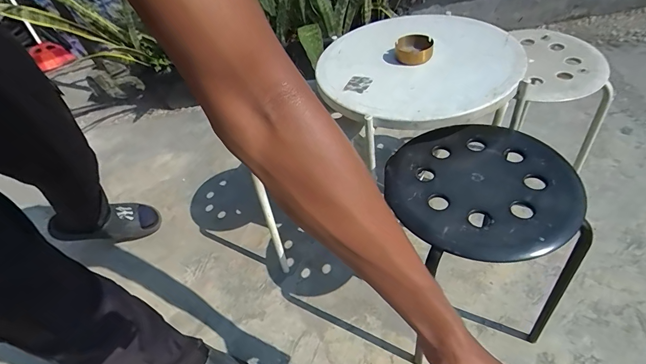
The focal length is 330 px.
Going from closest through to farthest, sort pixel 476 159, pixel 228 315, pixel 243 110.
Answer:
pixel 243 110
pixel 476 159
pixel 228 315

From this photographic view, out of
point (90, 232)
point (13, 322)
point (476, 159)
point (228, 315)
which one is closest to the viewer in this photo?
point (13, 322)

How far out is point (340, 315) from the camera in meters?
0.868

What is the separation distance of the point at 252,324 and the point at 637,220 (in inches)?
42.90

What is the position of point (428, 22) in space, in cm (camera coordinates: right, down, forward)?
(24.4, -36.6, 76.0)

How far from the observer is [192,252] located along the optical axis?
1.093 meters

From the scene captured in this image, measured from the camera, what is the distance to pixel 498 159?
572 mm

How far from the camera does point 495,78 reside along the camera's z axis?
612 mm

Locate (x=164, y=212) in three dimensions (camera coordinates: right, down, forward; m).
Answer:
(-0.581, 0.113, 1.243)

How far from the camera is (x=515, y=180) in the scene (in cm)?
53.1

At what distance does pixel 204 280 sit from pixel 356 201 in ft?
2.971

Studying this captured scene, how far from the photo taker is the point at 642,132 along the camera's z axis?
3.554ft

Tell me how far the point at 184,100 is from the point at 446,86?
4.474ft

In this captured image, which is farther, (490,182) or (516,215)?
(490,182)

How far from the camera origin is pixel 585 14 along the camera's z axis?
1.641 meters

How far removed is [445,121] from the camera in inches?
22.61

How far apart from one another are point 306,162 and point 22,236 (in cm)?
45.4

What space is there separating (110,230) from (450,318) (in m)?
1.138

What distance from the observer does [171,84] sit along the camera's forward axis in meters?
1.610

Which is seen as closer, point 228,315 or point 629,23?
point 228,315

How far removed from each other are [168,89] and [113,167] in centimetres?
45.9

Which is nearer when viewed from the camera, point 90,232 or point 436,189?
point 436,189

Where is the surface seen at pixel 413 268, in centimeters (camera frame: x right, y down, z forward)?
(7.3, 6.9, 26.5)
